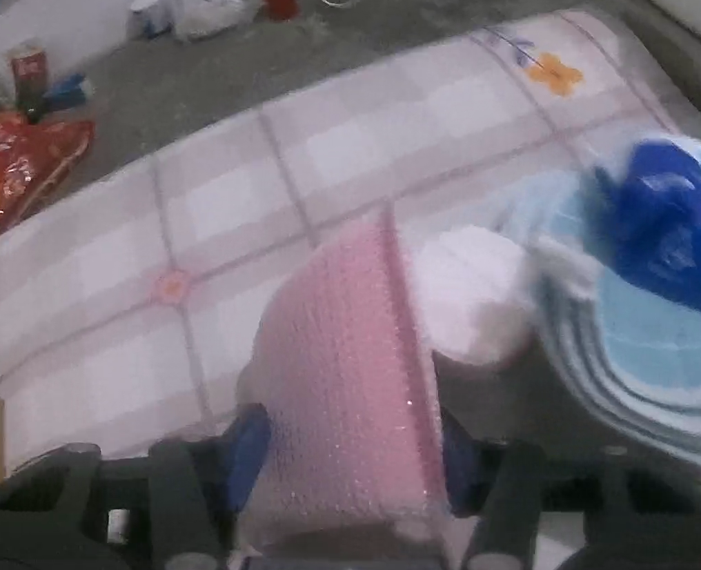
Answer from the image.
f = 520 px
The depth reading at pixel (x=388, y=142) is 270 millimetres.
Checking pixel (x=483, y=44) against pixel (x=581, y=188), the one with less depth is pixel (x=581, y=188).
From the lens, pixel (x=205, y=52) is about 1195 millimetres away.
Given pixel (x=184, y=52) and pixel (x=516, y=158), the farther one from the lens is pixel (x=184, y=52).
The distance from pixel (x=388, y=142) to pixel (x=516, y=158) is 68 millimetres.
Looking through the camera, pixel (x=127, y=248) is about 274 millimetres away.
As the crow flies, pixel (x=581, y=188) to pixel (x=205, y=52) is 1236 millimetres.
